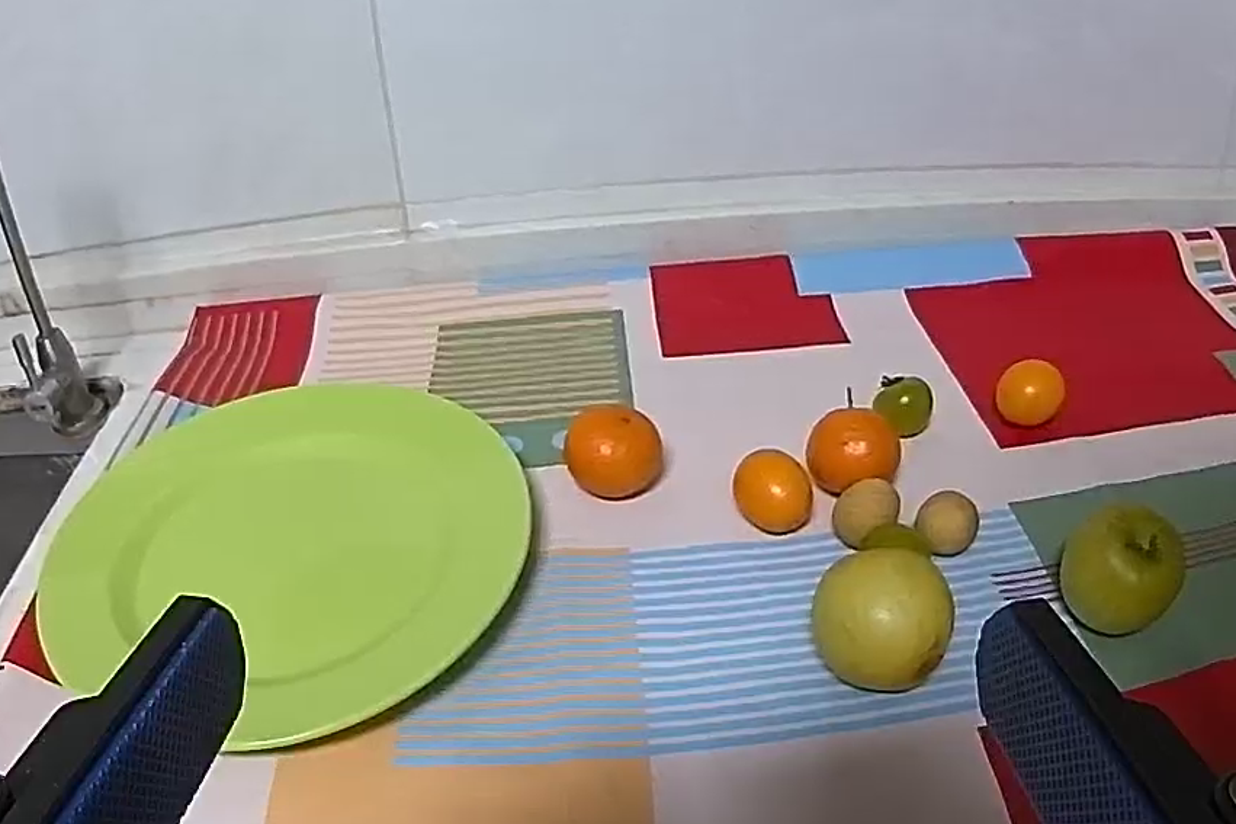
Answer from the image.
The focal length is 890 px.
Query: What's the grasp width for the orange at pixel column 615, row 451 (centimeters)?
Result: 4.3 cm.
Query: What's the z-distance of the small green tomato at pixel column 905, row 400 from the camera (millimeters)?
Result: 399 mm.
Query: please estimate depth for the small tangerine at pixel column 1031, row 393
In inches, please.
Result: 15.5 in.
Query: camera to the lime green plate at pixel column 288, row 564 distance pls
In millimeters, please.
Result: 350 mm.
